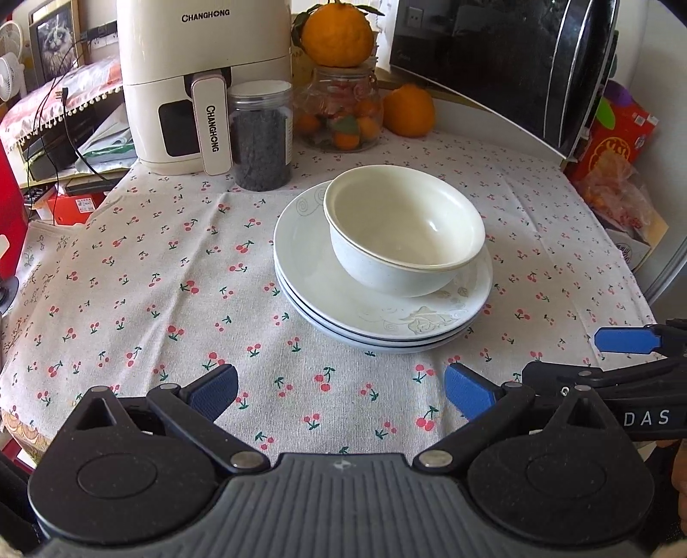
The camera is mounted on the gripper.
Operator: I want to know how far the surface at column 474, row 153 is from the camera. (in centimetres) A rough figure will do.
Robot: I'd say 50 centimetres.
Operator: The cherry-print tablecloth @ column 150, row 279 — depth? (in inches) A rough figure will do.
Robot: Approximately 10 inches.
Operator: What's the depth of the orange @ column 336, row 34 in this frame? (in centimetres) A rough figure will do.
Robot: 30 centimetres from the camera.
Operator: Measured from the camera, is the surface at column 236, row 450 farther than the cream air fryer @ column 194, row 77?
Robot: No
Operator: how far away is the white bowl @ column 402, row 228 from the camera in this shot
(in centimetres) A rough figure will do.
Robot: 25 centimetres, roughly.
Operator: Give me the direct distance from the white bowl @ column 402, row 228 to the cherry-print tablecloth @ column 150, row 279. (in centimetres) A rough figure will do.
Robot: Somewhere around 23 centimetres.
